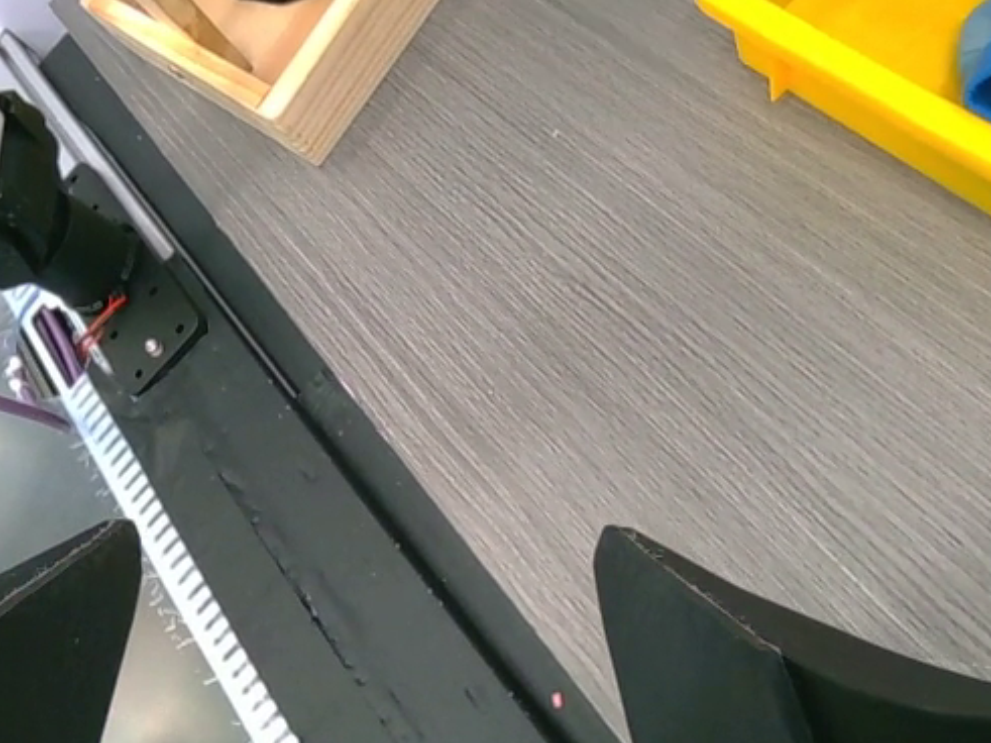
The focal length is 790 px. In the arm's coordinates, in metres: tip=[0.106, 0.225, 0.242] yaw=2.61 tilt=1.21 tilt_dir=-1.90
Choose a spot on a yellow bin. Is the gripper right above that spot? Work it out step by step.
Yellow bin: at (889, 39)
Going straight down, the gripper lands at: (617, 615)
Gap right in the image ≈ 0.138 m
Gap up in the image ≈ 0.245 m
Image right, in the arm's axes = (cos(yaw), sin(yaw)) = (cos(2.61), sin(2.61)) = (-0.862, 0.507)
Image up, in the arm's axes = (-sin(yaw), cos(yaw)) = (-0.507, -0.862)
Move = gap right * image right + gap up * image up = 0.138 * (-0.862, 0.507) + 0.245 * (-0.507, -0.862) = (-0.243, -0.141) m
New position = tip + move = (0.106, 0.225) + (-0.243, -0.141) = (-0.137, 0.084) m
Distance to move = sqrt((-0.243)^2 + (-0.141)^2) = 0.281 m
Lined up (within 0.02 m)? 0.281 >= 0.02, so no
